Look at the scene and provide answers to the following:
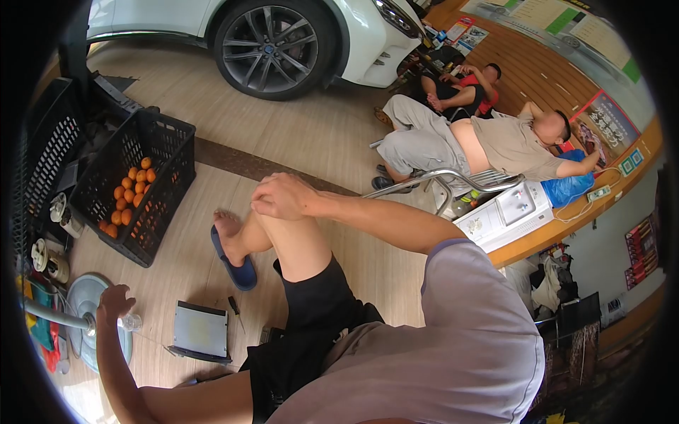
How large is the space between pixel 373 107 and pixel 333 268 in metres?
1.759

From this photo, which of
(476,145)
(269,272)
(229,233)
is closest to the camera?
(229,233)

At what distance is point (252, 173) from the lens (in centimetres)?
92.9

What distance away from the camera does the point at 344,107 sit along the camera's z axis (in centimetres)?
152.1

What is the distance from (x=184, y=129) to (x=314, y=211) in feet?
2.003

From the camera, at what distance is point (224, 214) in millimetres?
748

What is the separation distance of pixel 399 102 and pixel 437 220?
3.441 feet

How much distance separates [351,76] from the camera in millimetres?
1069

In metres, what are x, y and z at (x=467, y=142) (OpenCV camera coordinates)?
(0.626, -0.375, 0.898)

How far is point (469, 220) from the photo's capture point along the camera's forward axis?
1.345 metres

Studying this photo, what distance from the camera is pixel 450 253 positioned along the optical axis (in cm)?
26.8

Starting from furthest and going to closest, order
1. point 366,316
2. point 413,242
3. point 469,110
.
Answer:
point 469,110, point 366,316, point 413,242

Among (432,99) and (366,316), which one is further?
(432,99)

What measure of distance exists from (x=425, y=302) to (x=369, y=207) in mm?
182

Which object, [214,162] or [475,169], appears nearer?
[214,162]

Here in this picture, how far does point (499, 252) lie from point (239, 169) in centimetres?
173.2

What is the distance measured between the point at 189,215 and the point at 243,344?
525mm

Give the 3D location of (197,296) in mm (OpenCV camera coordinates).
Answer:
(-499, 274, 597)

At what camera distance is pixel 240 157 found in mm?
941

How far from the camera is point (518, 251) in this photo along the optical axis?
1158mm

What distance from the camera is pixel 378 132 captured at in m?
1.627

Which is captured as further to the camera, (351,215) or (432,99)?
(432,99)

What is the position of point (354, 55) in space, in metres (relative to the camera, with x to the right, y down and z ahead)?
(0.072, -0.877, 0.929)
